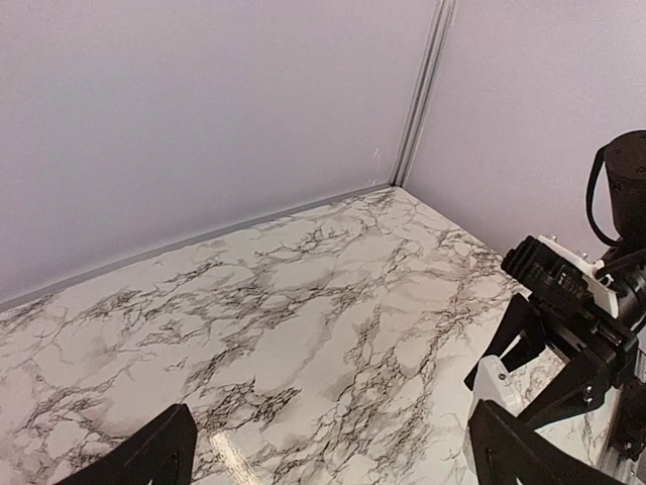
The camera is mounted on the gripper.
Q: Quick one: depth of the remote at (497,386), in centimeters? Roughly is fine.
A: 19 cm
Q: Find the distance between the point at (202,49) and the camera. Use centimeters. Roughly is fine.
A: 42 cm
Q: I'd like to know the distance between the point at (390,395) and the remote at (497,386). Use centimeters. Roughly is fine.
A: 23 cm
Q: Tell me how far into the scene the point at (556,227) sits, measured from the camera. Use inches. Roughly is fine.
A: 25 in
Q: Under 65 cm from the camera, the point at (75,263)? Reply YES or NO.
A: YES
